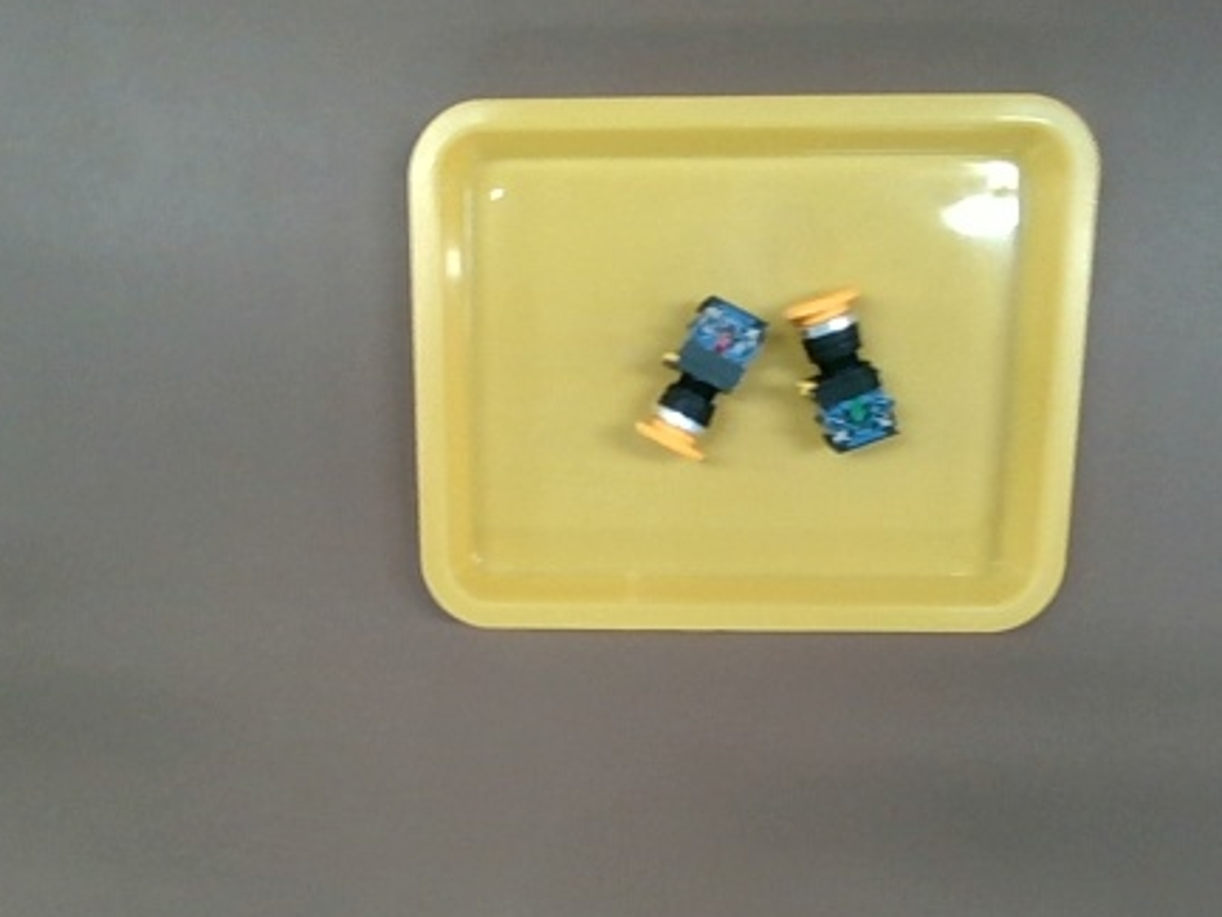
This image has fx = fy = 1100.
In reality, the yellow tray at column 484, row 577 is 33.6 centimetres wide.
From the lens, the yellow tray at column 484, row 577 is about 59.7 centimetres away.
